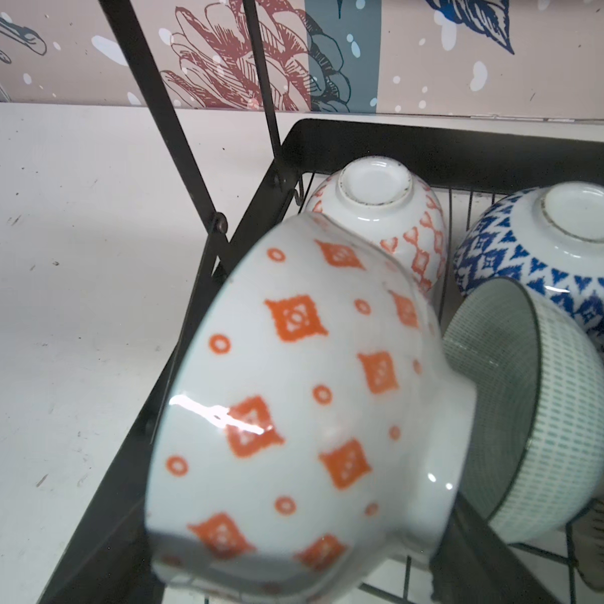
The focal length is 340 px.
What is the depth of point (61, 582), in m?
0.144
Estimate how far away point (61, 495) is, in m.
0.222
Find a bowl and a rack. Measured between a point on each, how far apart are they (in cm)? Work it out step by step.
Bowl: pixel (310, 441), depth ≈ 6.7 cm
Rack: pixel (481, 164), depth ≈ 27.4 cm
Gap across the image ≈ 19.2 cm
Depth gap = 27.4 - 6.7 = 20.7 cm
Straight-line distance = √(gap across the image² + depth gap²) = √(19.2² + 20.7²) = 28.2 cm
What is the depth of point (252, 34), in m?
0.191
